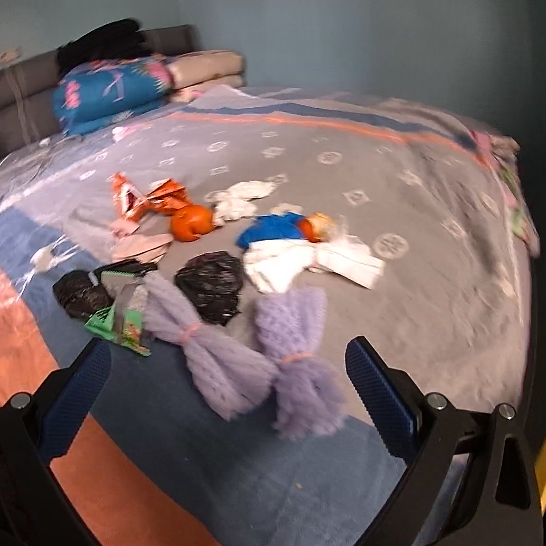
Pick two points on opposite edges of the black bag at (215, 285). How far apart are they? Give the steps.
True size ≈ 5.8 cm
Endpoints: (192, 304), (242, 264)
Apparent size = √((242 − 192)² + (304 − 264)²) = 64 px
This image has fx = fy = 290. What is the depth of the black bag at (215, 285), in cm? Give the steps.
Distance = focal length × true size ÷ apparent size = 290 × 5.8 ÷ 64 = 26.3 cm
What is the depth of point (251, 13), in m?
1.513
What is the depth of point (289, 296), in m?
0.245
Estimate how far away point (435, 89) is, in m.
1.033
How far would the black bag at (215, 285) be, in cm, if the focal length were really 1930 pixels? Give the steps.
Distance = focal length × true size ÷ apparent size = 1930 × 5.8 ÷ 64 = 174.9 cm
